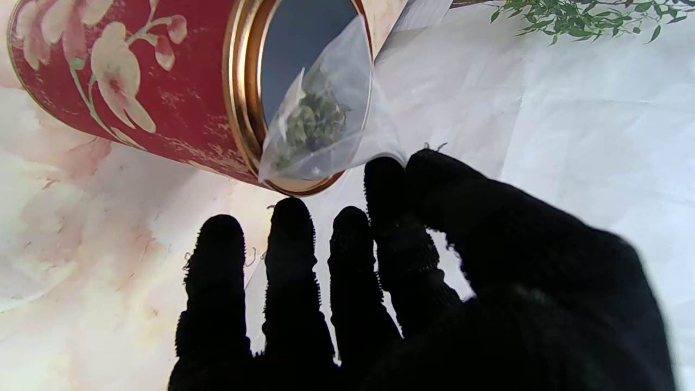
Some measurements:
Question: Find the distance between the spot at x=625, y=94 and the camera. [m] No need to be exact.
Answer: 0.35 m

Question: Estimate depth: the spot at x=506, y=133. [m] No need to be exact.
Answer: 0.38 m

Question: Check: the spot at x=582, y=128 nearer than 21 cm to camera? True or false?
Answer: False

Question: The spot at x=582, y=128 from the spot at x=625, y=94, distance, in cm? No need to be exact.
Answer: 7 cm

